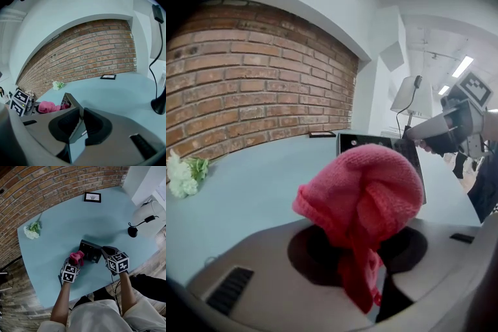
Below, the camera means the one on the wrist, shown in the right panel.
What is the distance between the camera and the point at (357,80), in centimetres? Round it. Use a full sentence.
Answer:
Looking through the camera, the point at (357,80) is about 67 cm away.
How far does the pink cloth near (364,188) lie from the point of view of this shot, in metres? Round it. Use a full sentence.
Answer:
The pink cloth near (364,188) appears at a camera distance of 0.07 m.
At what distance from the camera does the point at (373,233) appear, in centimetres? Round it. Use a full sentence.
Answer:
The camera sees the point at (373,233) at a depth of 6 cm.
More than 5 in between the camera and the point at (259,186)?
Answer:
yep
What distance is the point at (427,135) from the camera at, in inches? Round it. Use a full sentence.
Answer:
Along the camera's viewing axis, the point at (427,135) is 4 in out.
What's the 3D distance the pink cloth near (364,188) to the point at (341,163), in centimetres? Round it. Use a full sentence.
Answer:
Measured in 3D, the distance from the pink cloth near (364,188) to the point at (341,163) is 3 cm.
